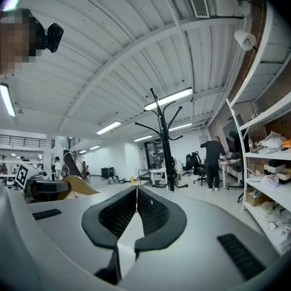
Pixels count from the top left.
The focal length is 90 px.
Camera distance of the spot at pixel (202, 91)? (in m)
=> ~2.13 m
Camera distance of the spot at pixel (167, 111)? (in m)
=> ~3.26 m
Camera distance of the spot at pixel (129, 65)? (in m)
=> ~1.21 m
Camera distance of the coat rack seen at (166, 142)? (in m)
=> ~0.60 m
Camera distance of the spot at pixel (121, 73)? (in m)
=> ~1.35 m
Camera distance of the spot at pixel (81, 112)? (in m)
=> ~2.18 m
